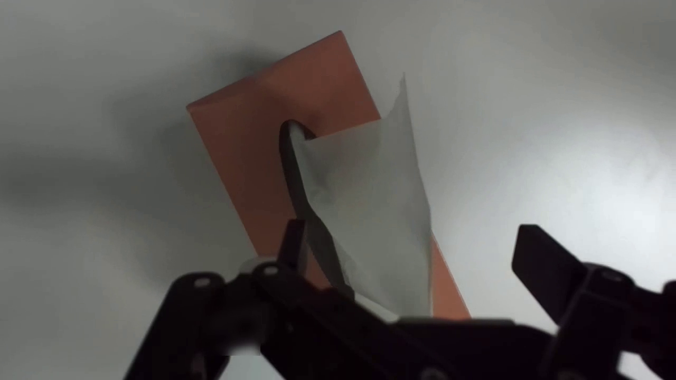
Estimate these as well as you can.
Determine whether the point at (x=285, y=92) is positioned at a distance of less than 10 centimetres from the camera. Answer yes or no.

No

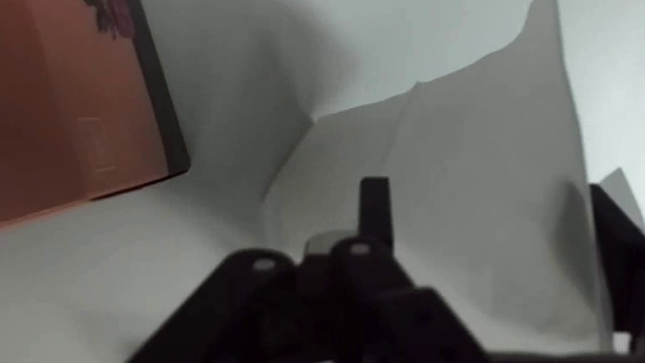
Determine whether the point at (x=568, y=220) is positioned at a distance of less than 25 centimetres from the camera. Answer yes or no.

Yes

